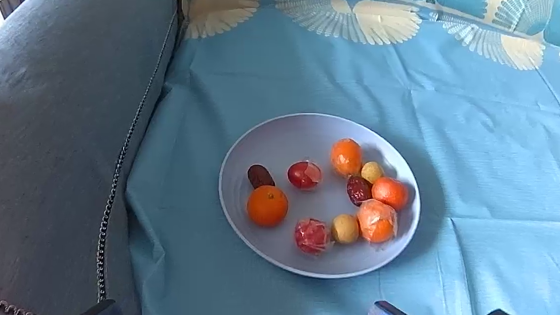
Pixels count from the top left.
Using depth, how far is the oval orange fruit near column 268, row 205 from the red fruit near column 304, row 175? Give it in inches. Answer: 2.1
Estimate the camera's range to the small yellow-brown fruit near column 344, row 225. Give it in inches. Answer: 13.2
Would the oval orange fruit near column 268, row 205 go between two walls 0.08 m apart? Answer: Yes
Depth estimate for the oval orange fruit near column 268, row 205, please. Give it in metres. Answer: 0.343
